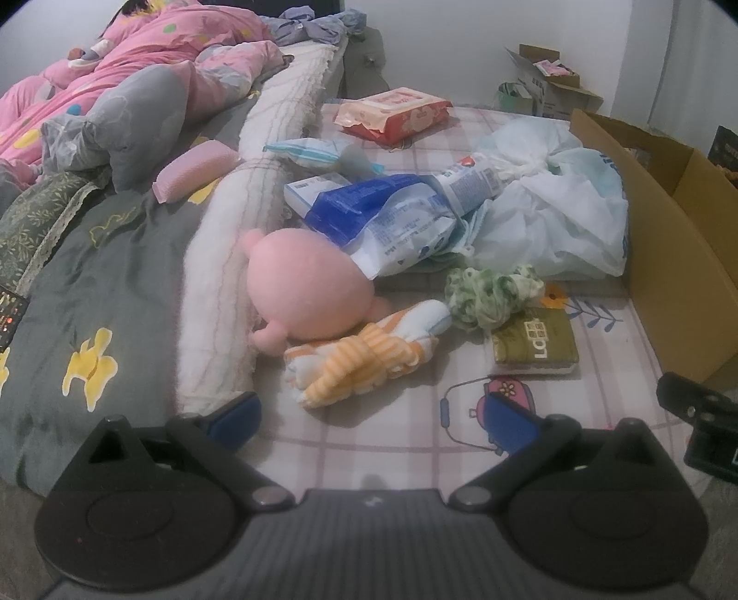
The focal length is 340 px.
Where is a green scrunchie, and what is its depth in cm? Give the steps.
Position in the image: (488, 291)
Edge pixels: (494, 271), (495, 328)
Size in the image = √((495 − 494)² + (328 − 271)²) = 57 px
True size ≈ 4.3 cm
Distance from the camera = focal length × true size ÷ size in the image = 340 × 4.3 ÷ 57 = 25.6 cm
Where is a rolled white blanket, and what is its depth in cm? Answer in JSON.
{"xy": [230, 239], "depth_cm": 27.9}
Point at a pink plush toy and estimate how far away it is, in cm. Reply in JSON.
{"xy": [309, 281], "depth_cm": 23.8}
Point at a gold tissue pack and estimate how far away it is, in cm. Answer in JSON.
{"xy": [534, 344], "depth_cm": 23.9}
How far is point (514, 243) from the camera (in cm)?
28.0
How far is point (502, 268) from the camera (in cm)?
29.2
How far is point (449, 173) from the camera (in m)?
0.300
